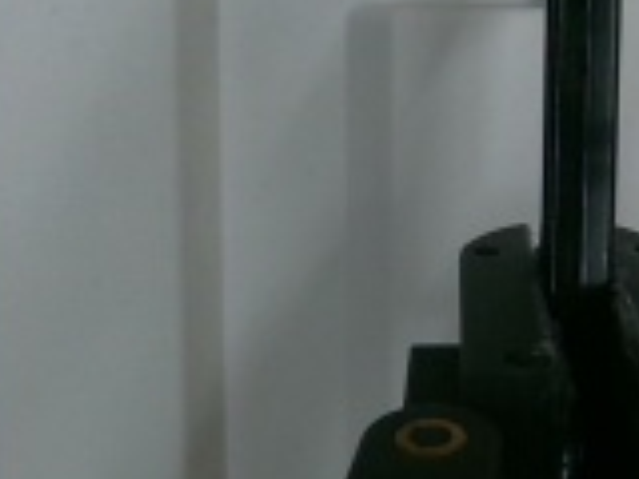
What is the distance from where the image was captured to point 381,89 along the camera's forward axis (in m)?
0.169

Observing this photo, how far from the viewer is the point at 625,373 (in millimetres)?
81

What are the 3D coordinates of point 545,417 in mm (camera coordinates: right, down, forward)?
(21, 16, 77)

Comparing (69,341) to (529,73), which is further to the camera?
(69,341)

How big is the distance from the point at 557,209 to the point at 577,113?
10 millimetres

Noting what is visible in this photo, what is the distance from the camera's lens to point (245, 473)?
0.184 metres

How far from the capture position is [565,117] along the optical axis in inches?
3.47

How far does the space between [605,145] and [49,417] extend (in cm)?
13.8

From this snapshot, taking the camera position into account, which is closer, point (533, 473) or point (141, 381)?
point (533, 473)

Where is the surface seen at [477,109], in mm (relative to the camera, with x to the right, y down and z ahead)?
(31, -25, 166)

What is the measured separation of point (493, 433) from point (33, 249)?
131 mm

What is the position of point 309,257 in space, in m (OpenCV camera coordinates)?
(-0.001, 0.004, 0.176)

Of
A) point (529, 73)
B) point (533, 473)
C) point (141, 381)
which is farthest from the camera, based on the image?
point (141, 381)

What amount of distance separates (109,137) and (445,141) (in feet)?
0.213

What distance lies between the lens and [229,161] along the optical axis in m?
0.176

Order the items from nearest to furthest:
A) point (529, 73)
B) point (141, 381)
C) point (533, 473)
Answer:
point (533, 473)
point (529, 73)
point (141, 381)

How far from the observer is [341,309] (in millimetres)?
176

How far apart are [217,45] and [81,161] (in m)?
0.035

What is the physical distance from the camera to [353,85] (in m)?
0.170

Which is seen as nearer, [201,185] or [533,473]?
[533,473]

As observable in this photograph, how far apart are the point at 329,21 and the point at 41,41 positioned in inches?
2.16

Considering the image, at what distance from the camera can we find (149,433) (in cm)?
18.5

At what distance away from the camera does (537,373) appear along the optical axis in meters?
0.078
